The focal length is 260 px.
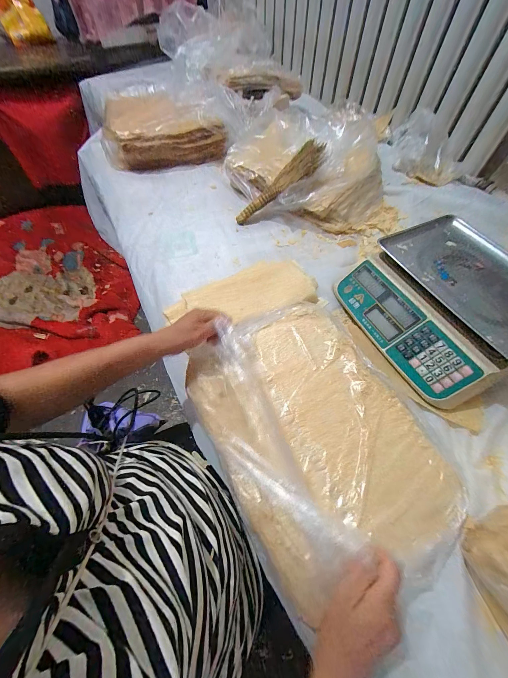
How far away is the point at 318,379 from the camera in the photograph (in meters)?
0.457

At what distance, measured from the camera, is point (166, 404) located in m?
1.095

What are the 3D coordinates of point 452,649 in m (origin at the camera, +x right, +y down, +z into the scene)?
(0.236, 0.369, 0.310)

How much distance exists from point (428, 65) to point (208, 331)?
4.053ft

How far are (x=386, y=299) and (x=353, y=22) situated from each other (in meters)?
1.267

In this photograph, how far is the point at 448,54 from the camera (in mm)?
832

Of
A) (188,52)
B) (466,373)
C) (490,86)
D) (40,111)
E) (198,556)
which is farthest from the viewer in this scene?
(40,111)

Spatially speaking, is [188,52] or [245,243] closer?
[245,243]

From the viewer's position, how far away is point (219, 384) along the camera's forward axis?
1.401 ft

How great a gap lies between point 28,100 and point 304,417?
6.886ft

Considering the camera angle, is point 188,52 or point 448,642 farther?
point 188,52

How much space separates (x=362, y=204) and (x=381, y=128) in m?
0.568

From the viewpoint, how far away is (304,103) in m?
1.283

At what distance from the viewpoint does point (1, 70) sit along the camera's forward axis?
50.53 inches

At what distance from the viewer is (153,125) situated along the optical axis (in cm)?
82.3

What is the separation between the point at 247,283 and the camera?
590 mm

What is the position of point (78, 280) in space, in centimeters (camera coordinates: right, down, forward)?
(-95.9, -32.0, 142.3)

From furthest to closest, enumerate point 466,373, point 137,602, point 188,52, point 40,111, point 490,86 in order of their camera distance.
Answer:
point 40,111, point 188,52, point 490,86, point 466,373, point 137,602

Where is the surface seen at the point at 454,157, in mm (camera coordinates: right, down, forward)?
(679, -616, 884)

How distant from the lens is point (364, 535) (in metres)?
0.340

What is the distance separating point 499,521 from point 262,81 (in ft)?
4.844

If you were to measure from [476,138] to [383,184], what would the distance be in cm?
34.0

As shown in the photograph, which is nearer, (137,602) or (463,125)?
(137,602)
